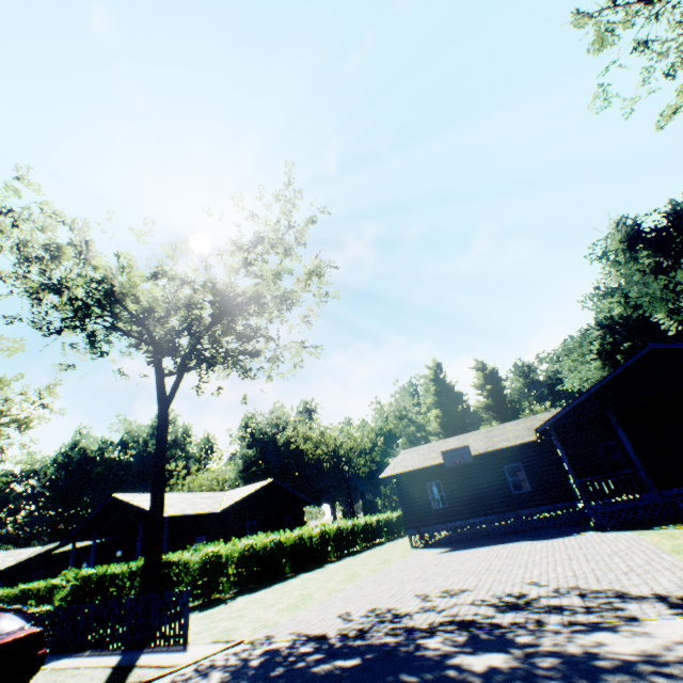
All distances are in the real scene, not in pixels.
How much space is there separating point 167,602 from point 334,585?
6.80m

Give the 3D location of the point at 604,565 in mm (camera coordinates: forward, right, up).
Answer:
(9031, 6957, -5913)

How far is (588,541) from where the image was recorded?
12688 mm

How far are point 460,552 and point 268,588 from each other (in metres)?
9.54

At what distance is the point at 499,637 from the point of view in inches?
225

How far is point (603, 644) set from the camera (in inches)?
188

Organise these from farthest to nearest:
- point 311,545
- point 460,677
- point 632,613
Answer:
point 311,545 → point 632,613 → point 460,677

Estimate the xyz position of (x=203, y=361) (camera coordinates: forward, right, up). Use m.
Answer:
(15.64, -6.33, -0.90)

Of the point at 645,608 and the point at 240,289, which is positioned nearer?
the point at 645,608

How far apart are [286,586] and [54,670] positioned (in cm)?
947

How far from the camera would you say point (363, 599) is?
10.5m

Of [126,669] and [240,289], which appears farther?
[240,289]

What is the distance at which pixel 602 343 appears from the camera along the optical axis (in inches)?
1304

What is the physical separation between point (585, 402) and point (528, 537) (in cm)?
716

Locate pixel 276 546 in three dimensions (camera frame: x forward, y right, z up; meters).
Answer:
(21.17, -4.00, -12.74)

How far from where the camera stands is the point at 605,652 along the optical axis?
4496 millimetres

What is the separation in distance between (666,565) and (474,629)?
17.7 feet

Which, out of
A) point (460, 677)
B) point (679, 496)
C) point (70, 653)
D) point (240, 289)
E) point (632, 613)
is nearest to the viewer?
point (460, 677)

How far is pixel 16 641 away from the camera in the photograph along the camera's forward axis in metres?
7.49

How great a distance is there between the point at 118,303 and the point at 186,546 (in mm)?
19075

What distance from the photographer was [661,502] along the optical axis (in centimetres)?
1368

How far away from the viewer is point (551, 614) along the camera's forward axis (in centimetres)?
637

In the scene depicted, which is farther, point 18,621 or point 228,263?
point 228,263
